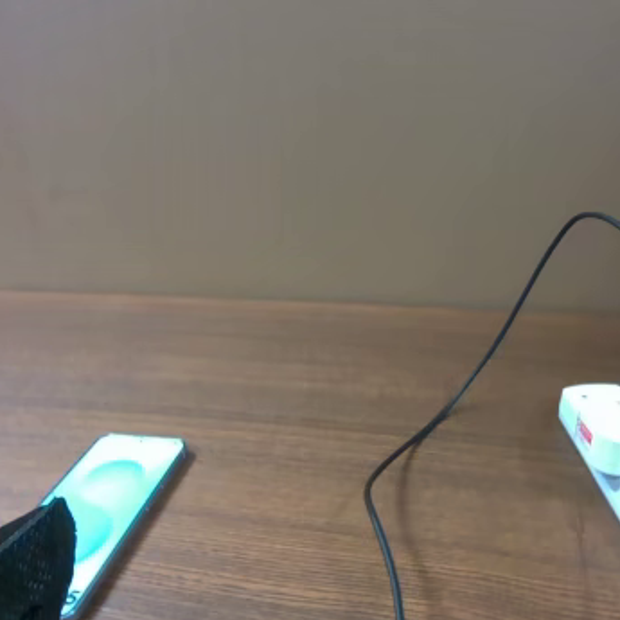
- Q: lateral offset of the phone from the end effector's fingertips.
A: 16 centimeters right
B: 16 centimeters left
- B
- How far in the gripper's pointing direction does the phone lie beyond the fingertips?
A: 7 centimeters
B: 13 centimeters
C: 22 centimeters
D: 39 centimeters
- C
